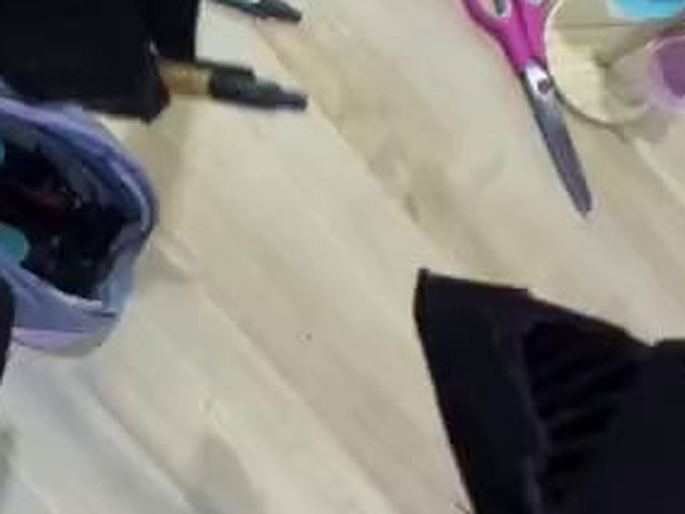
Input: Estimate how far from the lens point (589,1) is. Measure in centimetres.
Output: Its depth is about 67.8 cm.
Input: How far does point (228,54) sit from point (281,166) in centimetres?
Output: They're about 7.8 cm apart.
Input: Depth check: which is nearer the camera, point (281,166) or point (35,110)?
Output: The nearer one is point (35,110).
